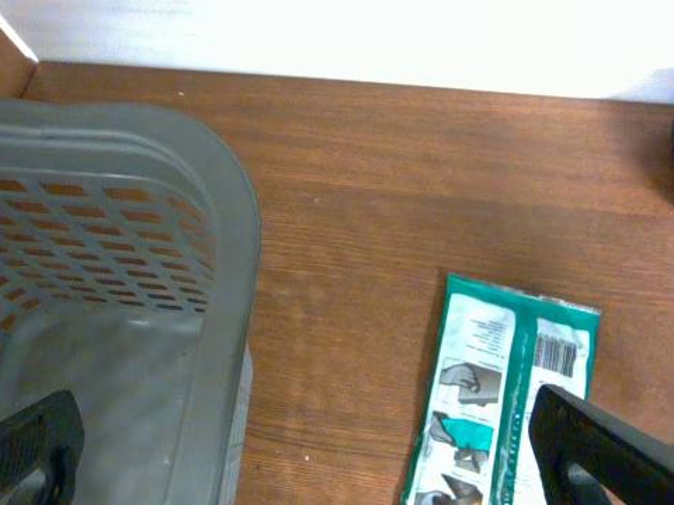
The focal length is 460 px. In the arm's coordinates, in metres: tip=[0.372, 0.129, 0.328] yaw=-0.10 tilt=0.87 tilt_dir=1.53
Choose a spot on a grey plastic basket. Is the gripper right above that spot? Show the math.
Grey plastic basket: at (59, 240)
Spot straight below the gripper: (331, 442)
Gap right in the image ≈ -0.186 m
Gap up in the image ≈ 0.126 m
Image right, in the arm's axes = (cos(yaw), sin(yaw)) = (cos(-0.10), sin(-0.10)) = (0.995, -0.100)
Image up, in the arm's axes = (-sin(yaw), cos(yaw)) = (0.100, 0.995)
Move = gap right × image right + gap up × image up = -0.186 × (0.995, -0.100) + 0.126 × (0.100, 0.995) = (-0.172, 0.144) m
Goal = tip + move = (0.372, 0.129) + (-0.172, 0.144) = (0.200, 0.273) m
Distance to move = √((-0.172)² + 0.144²) = 0.224 m
Lined up (within 0.02 m)? 0.224 ≥ 0.02, so no
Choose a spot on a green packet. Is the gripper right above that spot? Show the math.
Green packet: at (518, 337)
Spot straight below the gripper: (331, 442)
Gap right in the image ≈ 0.173 m
Gap up in the image ≈ 0.090 m
Image right, in the arm's axes = (cos(yaw), sin(yaw)) = (cos(-0.10), sin(-0.10)) = (0.995, -0.100)
Image up, in the arm's axes = (-sin(yaw), cos(yaw)) = (0.100, 0.995)
Move = gap right × image right + gap up × image up = 0.173 × (0.995, -0.100) + 0.090 × (0.100, 0.995) = (0.181, 0.072) m
Goal = tip + move = (0.372, 0.129) + (0.181, 0.072) = (0.553, 0.201) m
Distance to move = √(0.181² + 0.072²) = 0.195 m
Lined up (within 0.02 m)? 0.195 ≥ 0.02, so no
